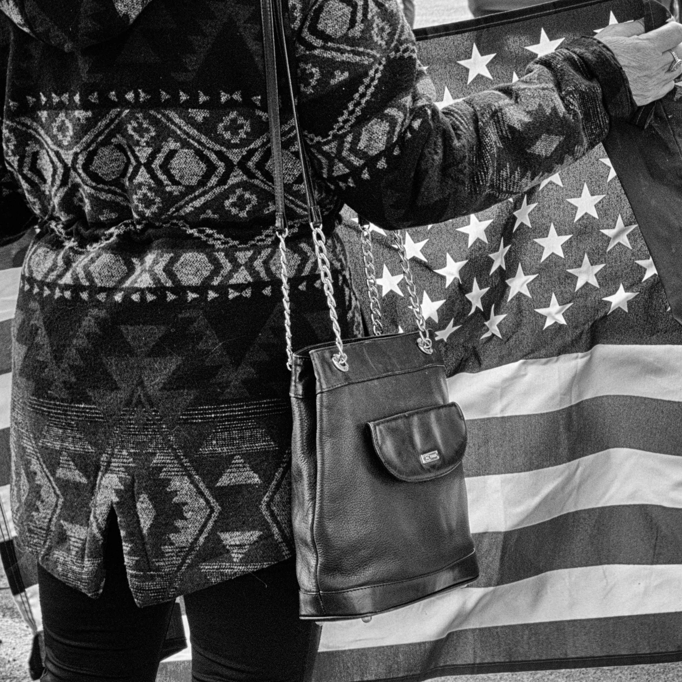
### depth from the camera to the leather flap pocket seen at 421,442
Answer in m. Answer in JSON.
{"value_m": 1.56}

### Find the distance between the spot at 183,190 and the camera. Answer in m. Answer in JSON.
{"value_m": 1.47}

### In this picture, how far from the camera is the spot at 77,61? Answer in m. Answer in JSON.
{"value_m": 1.47}

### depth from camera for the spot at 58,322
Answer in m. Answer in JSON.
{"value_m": 1.54}

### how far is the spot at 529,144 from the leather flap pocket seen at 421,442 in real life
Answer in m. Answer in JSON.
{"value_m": 0.42}

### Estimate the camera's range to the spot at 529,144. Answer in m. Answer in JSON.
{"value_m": 1.56}

